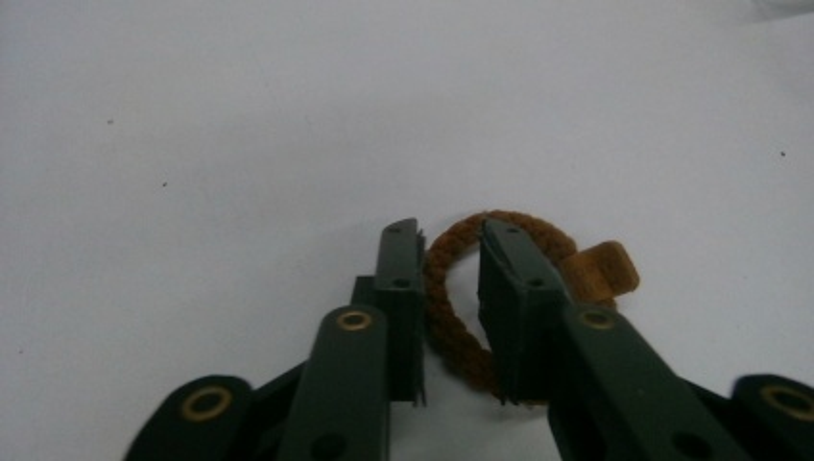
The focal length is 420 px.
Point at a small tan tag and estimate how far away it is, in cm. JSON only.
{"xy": [598, 271], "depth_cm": 11.0}
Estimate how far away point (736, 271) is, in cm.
12.9
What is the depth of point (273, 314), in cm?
10.8
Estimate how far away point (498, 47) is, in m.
0.170
